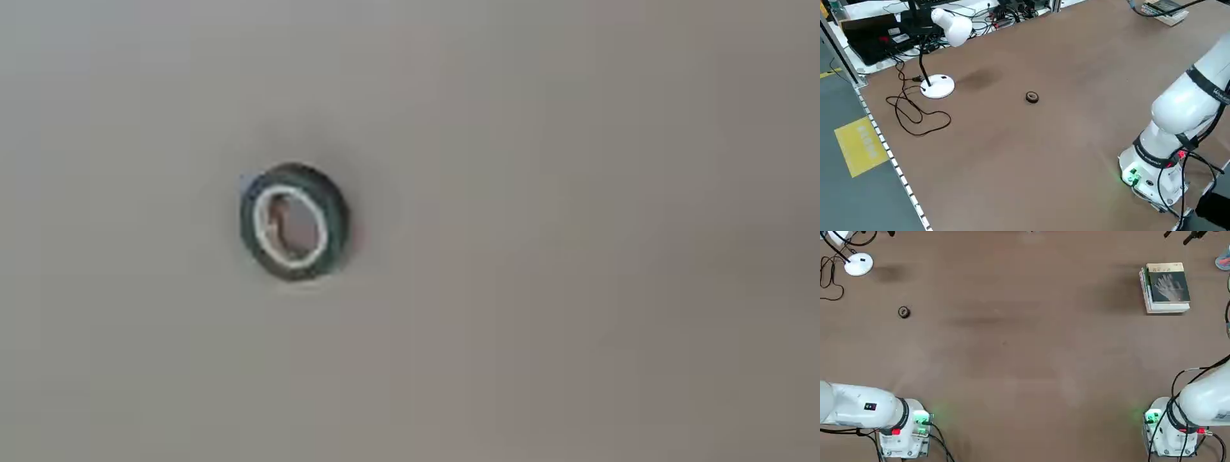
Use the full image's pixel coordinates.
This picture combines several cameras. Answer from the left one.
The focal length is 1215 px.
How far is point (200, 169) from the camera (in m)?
0.596
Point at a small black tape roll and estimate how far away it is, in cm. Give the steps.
Position in the image: (291, 219)
Endpoints: (296, 167), (296, 279)
Size in the image = 279 − 167 = 112 px
Real size ≈ 5.6 cm
Depth = focal length × real size / size in the image = 1215 × 5.6 / 112 = 60.8 cm
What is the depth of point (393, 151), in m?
0.591
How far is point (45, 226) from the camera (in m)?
0.605
